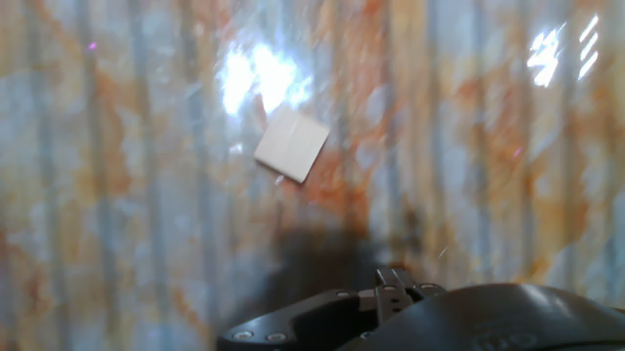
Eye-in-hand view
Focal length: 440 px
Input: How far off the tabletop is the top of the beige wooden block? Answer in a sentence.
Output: It reaches 47 mm.
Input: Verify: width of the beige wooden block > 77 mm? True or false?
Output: False.
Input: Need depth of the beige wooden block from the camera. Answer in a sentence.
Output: It's 372 mm away.
